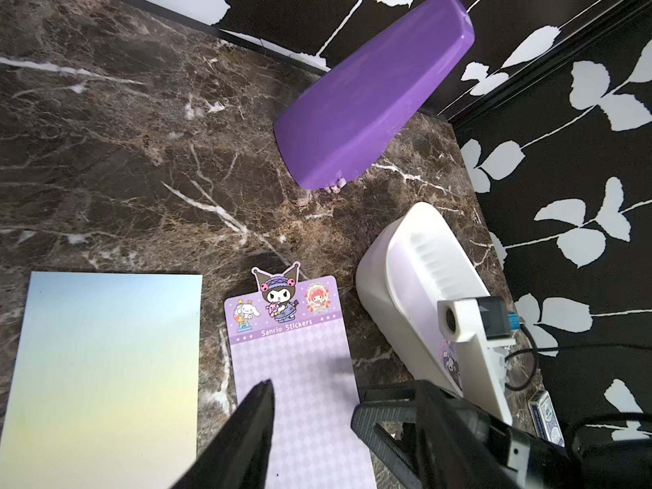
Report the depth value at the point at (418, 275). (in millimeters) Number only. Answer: 410
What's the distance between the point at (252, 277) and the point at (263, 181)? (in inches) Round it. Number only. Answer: 4
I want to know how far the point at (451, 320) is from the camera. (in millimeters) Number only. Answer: 226
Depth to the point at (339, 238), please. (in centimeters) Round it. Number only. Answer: 34
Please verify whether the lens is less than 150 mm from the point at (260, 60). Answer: No.
